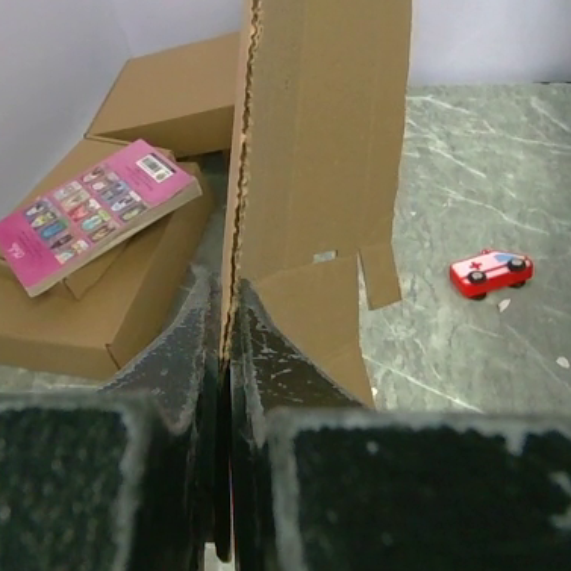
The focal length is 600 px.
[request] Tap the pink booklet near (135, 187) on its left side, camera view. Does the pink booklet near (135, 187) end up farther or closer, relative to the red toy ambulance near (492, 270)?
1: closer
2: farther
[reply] 1
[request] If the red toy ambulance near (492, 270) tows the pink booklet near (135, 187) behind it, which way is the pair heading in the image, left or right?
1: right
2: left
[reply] 1
